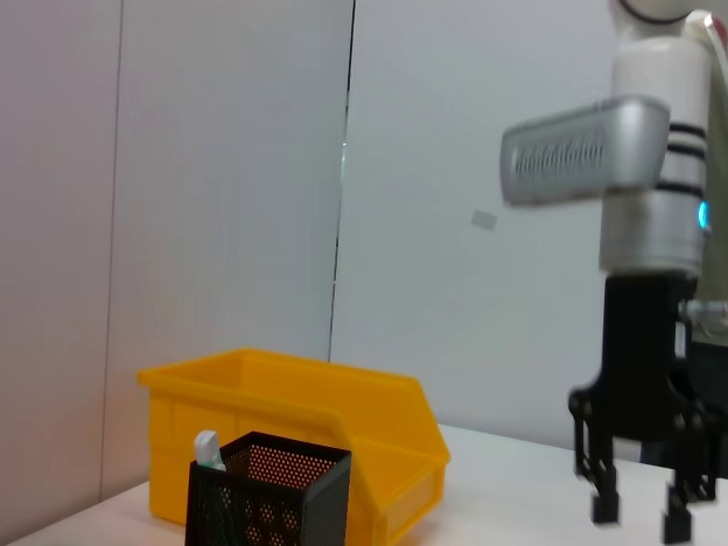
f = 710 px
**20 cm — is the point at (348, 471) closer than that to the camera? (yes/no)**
No

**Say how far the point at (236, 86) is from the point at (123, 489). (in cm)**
It comes to 40.3 cm.

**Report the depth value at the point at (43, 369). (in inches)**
It's about 21.5 in away.

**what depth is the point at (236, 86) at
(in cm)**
Depth: 72.8 cm.

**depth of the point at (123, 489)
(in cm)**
The depth is 63.8 cm.

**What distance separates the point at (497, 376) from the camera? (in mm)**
Depth: 889 mm.

